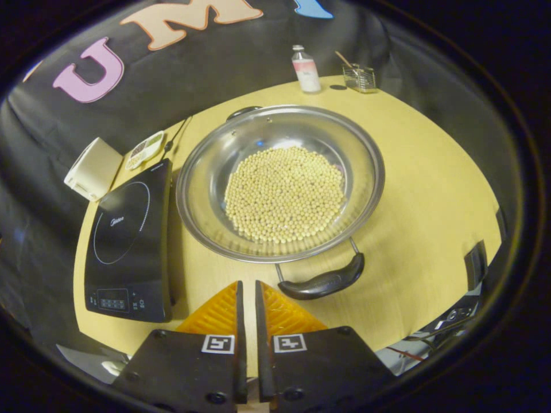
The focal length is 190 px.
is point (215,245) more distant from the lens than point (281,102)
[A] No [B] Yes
[A] No

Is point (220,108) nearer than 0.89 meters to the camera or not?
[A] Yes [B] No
[A] Yes

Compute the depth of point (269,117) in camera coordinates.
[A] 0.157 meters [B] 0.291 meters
[B] 0.291 meters

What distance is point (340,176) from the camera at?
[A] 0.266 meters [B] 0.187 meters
[A] 0.266 meters

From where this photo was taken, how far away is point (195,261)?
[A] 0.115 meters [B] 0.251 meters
[B] 0.251 meters

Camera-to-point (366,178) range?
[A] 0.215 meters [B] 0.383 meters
[A] 0.215 meters

